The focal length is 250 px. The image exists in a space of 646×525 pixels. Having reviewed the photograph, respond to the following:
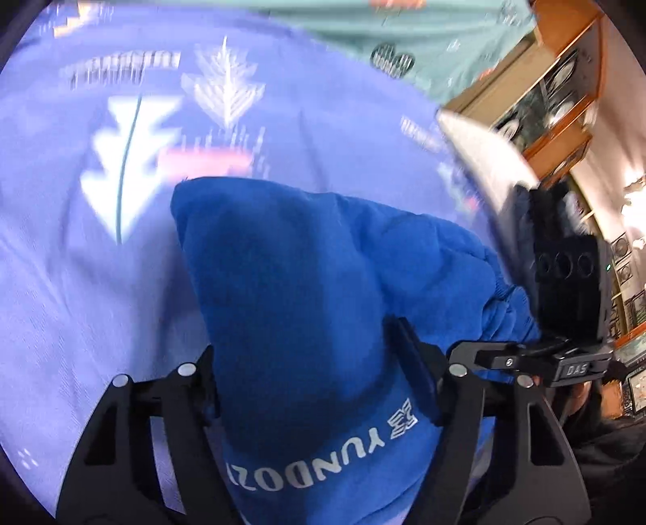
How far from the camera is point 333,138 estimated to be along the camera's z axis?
0.29 metres

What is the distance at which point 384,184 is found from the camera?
1.033 ft

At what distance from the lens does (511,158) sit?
0.58 meters

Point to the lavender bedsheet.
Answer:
(81, 282)

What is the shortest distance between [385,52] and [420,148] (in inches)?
12.56

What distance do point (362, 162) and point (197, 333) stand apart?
0.28 m

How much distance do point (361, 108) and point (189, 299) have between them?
0.40 m

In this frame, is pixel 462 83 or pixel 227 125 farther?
pixel 462 83

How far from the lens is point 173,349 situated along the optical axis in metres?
0.12

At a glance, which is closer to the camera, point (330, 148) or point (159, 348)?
point (159, 348)

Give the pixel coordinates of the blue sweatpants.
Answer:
(307, 282)

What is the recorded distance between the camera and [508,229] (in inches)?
19.77

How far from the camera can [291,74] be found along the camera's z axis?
0.30m

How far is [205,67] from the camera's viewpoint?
0.21m

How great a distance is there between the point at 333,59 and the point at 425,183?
0.31 metres

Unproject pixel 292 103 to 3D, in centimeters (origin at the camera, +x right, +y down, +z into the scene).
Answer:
(-4.0, -19.7, 27.5)

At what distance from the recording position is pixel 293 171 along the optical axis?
235 mm

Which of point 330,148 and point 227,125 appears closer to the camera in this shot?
point 227,125

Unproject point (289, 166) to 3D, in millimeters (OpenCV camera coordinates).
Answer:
(-34, -90, 235)
